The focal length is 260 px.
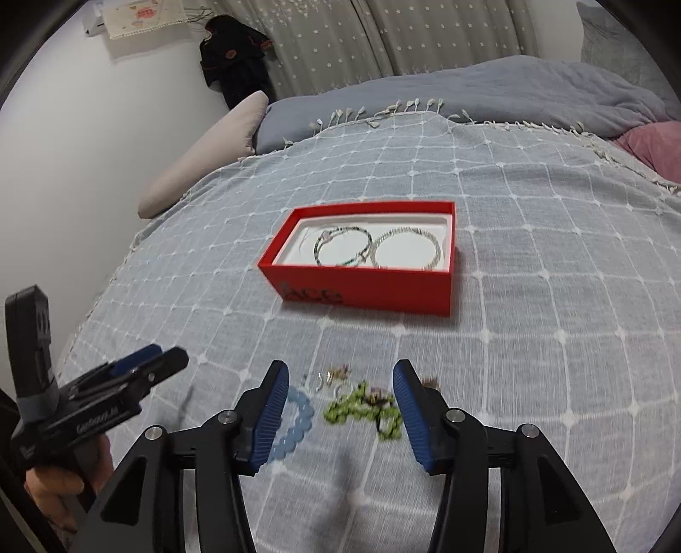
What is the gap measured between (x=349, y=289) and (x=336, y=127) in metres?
0.599

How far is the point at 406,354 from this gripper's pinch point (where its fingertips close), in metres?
0.090

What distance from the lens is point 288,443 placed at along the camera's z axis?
0.187m

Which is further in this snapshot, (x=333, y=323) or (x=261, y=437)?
(x=333, y=323)

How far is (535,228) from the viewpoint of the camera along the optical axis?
0.234m

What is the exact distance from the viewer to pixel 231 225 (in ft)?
1.525

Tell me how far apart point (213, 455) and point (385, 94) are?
0.876 m

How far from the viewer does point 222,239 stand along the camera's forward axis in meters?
0.442

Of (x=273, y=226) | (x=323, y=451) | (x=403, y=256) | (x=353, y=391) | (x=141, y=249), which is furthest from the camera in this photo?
(x=141, y=249)

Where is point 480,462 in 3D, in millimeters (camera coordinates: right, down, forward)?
(38, 44, 55)

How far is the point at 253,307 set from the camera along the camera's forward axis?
29.8cm

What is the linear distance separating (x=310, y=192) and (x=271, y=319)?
10.33 inches

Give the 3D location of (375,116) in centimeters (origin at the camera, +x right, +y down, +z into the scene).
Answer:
(8.6, -47.3, 55.4)

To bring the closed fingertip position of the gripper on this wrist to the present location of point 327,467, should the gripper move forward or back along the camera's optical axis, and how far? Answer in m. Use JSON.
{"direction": "forward", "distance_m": 0.037}

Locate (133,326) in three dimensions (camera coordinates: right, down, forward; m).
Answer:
(-0.402, 0.050, 0.388)

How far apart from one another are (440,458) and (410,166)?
43.5cm

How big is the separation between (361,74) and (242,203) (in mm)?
1877

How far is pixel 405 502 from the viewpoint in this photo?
0.437 feet

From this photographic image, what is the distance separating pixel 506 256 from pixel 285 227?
0.238m

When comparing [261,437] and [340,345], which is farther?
[340,345]

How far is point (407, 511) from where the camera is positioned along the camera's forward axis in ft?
0.420

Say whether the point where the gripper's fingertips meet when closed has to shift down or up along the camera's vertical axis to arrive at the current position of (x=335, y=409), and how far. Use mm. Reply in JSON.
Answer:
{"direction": "down", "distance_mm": 50}

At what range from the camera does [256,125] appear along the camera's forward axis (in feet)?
2.476

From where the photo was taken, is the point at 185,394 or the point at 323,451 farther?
the point at 185,394

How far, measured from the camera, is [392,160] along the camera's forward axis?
0.433 meters

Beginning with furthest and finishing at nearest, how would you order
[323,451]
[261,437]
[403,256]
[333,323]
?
[333,323]
[403,256]
[323,451]
[261,437]

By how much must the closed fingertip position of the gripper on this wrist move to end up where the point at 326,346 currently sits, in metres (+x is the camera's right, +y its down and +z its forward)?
(-0.015, 0.006, 0.105)
